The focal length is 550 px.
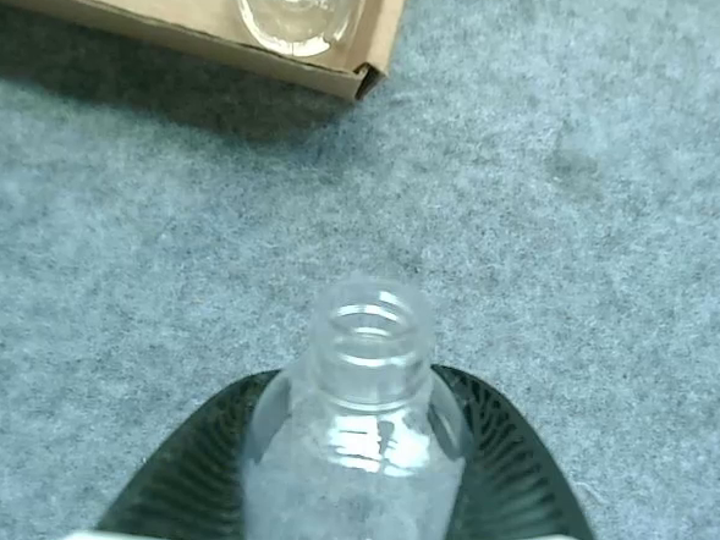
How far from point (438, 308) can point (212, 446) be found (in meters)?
0.112

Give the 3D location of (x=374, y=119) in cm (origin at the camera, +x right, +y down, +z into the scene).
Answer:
(0.5, -5.0, 18.5)

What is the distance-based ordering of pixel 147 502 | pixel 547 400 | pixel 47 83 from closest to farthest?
pixel 147 502 → pixel 47 83 → pixel 547 400

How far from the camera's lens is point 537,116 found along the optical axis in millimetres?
189

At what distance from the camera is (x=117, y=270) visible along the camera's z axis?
0.183m

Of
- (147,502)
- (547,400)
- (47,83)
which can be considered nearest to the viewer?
(147,502)

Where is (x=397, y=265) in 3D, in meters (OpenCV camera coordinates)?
(0.013, -0.001, 0.190)

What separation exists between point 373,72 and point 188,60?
67 mm

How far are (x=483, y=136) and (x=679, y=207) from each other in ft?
0.253

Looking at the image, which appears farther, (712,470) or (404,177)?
(712,470)

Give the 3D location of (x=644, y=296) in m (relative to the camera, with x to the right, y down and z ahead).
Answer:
(0.104, 0.010, 0.199)

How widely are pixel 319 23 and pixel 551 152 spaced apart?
0.089 metres

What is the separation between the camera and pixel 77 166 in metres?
0.179

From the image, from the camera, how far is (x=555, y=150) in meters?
0.191

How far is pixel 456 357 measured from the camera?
0.195 m

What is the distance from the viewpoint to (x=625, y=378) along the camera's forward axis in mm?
202

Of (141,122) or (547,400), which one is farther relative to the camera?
(547,400)

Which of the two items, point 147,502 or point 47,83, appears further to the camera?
point 47,83

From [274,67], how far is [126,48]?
52mm

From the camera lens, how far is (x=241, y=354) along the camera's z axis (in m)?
0.189

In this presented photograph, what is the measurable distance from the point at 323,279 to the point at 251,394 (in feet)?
0.263

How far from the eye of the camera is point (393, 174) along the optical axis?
0.187 m

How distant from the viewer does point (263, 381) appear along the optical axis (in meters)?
0.117
